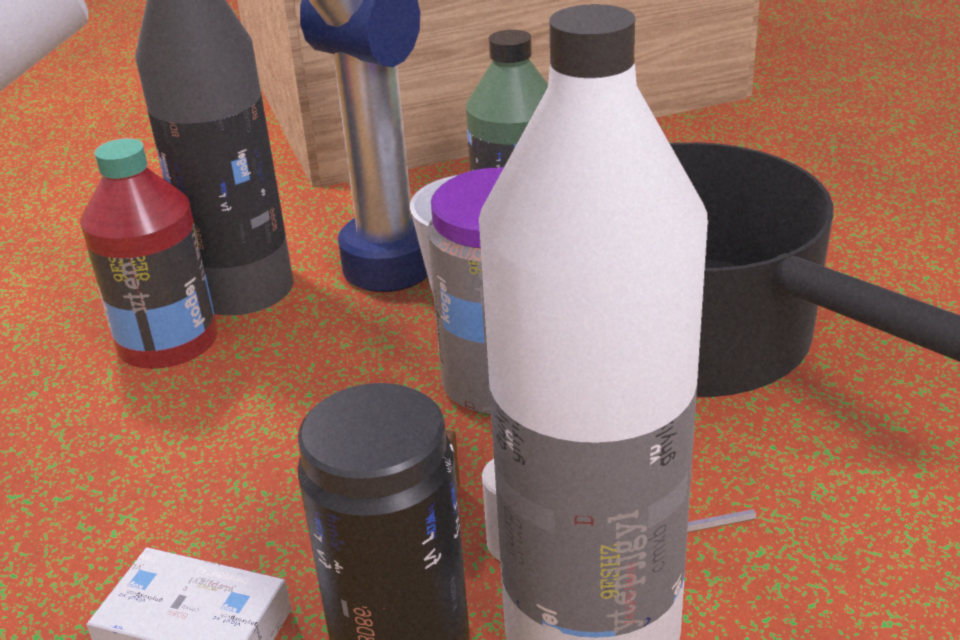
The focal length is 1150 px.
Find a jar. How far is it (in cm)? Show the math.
Pixel: (383, 515)
Endpoints: (307, 521), (458, 508)
Size in pixels = √((458 - 307)² + (521 - 508)²) = 152 px
True size ≈ 6.6 cm
Depth = focal length · true size / size in pixels = 1150 · 6.6 / 152 = 49.9 cm
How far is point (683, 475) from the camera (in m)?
0.489
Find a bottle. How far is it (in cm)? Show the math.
Pixel: (146, 261)
Endpoints: (116, 140), (172, 365)
Size in pixels = √((172 - 116)² + (365 - 140)²) = 232 px
True size ≈ 15.4 cm
Depth = focal length · true size / size in pixels = 1150 · 15.4 / 232 = 76.3 cm
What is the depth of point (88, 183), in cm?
101.4
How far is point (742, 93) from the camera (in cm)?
108.2
